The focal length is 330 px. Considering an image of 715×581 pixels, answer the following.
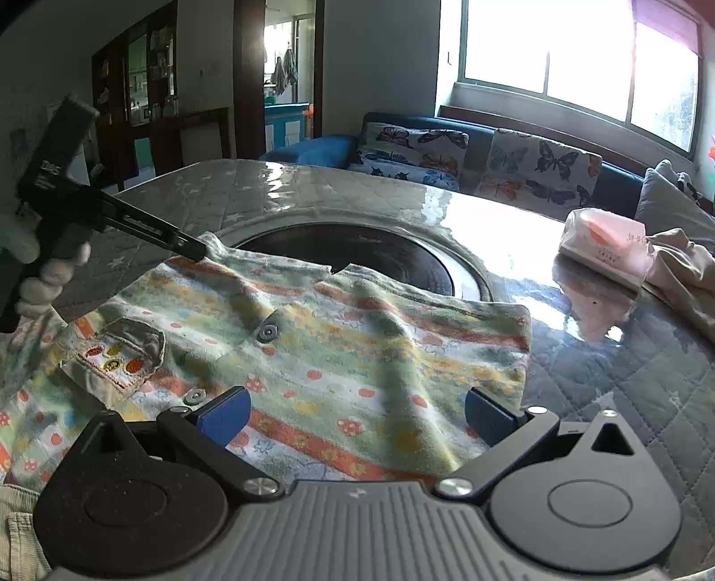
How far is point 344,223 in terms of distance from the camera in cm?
39.5

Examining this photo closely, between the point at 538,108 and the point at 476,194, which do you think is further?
the point at 538,108

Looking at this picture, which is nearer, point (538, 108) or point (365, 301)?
point (365, 301)

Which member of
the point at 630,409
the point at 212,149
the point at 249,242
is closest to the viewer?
the point at 630,409

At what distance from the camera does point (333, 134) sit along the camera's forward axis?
2.028 meters

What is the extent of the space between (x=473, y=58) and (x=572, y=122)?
904 millimetres

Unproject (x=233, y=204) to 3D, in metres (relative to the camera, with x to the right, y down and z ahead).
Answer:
(-0.183, -0.155, 0.448)

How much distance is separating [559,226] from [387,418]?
1.455ft

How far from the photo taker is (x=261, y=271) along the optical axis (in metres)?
0.291

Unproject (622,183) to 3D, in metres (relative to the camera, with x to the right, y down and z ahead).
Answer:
(1.418, -0.670, 1.260)

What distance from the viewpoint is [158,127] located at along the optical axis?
2.216m

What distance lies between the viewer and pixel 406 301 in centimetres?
25.7

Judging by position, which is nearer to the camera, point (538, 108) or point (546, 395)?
point (546, 395)

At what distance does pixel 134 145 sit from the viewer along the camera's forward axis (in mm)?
3268

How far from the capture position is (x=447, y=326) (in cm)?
23.4

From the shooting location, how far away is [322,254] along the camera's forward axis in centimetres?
32.8

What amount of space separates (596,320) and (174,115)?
322.0cm

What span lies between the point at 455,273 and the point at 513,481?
0.269 m

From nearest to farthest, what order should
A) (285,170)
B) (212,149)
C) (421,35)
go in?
(285,170), (421,35), (212,149)

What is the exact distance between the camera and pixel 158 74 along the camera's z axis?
2.418 meters

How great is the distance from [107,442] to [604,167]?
1993 mm

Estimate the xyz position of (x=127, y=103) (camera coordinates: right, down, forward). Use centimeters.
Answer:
(-308.6, -275.1, 298.2)

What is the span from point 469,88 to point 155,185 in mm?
2315
